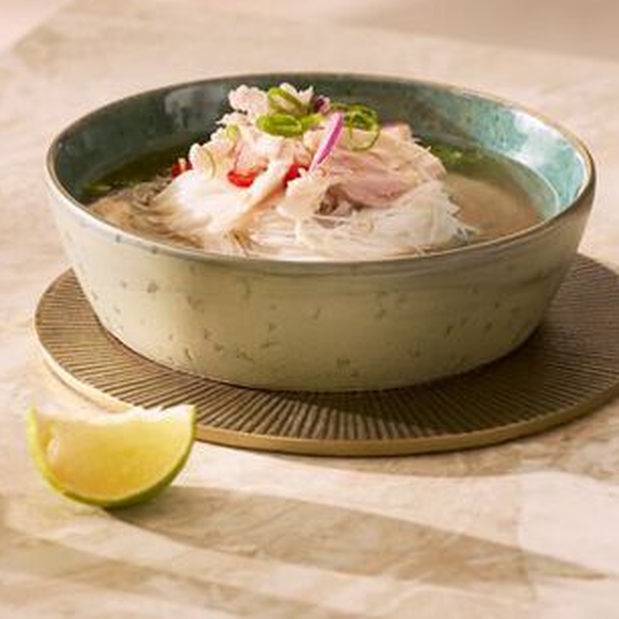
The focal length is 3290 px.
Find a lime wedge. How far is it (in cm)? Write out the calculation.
Pixel: (112, 452)
Endpoints: (33, 456), (189, 450)
Size in the image = sqrt((189 - 33)^2 + (456 - 450)^2) = 156 px
Real size ≈ 4.6 cm
Depth = focal length * real size / size in the image = 3290 * 4.6 / 156 = 97.0 cm
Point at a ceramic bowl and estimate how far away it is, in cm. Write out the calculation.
Pixel: (318, 292)
Endpoints: (67, 251), (573, 255)
Size in the image = sqrt((573 - 67)^2 + (255 - 251)^2) = 506 px
Real size ≈ 15.6 cm
Depth = focal length * real size / size in the image = 3290 * 15.6 / 506 = 101.4 cm
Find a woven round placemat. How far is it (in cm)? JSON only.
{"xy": [393, 415], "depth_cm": 101.0}
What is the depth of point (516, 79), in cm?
137.4
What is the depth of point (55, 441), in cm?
96.5
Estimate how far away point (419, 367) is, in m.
1.021
